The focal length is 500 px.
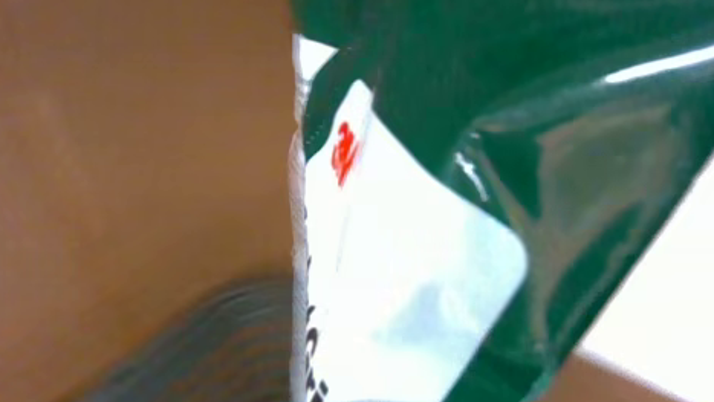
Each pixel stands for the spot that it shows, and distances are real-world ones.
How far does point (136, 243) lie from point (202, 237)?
2.80 inches

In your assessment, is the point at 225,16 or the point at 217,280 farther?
the point at 217,280

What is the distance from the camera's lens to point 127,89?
45.8cm

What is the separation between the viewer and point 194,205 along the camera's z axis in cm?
52.8

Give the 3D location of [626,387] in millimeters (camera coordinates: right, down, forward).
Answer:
(357, 247, 633)

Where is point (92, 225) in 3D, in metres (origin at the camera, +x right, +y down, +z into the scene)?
(-0.241, 0.023, 0.462)

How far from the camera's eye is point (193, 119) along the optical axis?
0.507 m

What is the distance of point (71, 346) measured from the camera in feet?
1.545

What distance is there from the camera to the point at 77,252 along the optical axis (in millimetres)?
457

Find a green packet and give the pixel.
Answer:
(502, 135)

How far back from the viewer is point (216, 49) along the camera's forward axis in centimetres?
50.8

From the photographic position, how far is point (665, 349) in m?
0.601

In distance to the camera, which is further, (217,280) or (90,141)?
(217,280)

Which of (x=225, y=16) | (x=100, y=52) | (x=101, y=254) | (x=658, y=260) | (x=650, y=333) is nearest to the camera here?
(x=100, y=52)

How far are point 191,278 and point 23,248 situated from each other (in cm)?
16.0

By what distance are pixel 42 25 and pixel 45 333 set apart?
0.871 feet

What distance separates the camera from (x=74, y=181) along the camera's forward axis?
0.443 m

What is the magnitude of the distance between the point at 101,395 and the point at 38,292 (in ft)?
0.350
